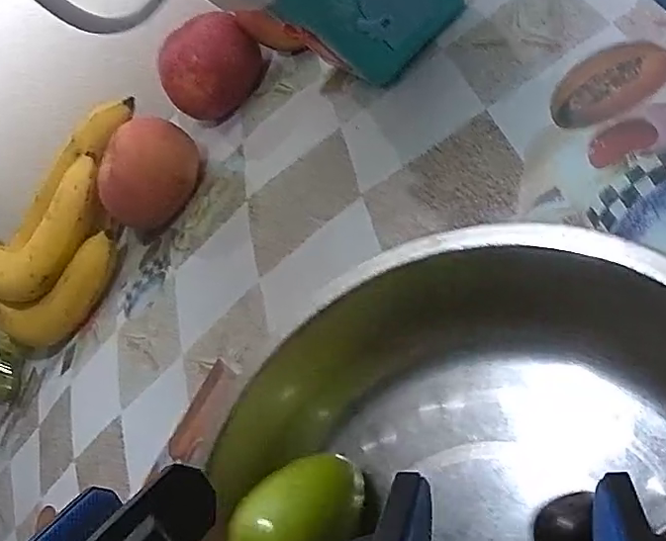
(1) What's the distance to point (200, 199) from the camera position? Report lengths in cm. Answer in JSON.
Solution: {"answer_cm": 38.3}
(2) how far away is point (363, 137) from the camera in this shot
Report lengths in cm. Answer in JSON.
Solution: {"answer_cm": 29.4}
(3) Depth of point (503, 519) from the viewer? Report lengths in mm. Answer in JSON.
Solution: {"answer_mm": 167}
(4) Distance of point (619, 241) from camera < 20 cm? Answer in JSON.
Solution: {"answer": true}
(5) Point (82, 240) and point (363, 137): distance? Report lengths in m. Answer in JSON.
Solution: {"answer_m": 0.243}
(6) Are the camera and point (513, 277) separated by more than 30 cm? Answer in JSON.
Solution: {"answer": false}
